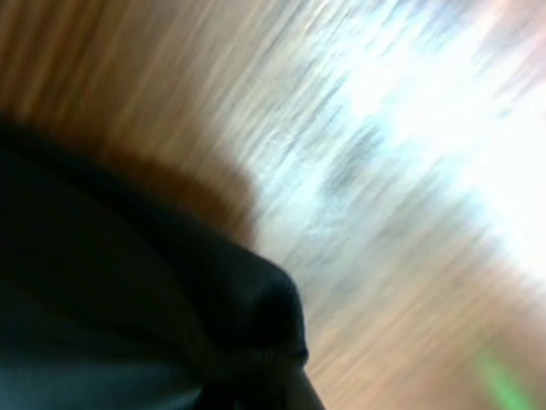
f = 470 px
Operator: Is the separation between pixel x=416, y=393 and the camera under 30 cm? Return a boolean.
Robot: true
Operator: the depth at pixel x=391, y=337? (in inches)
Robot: 5.2 in
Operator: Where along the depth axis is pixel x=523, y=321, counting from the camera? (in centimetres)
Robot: 13.8 cm
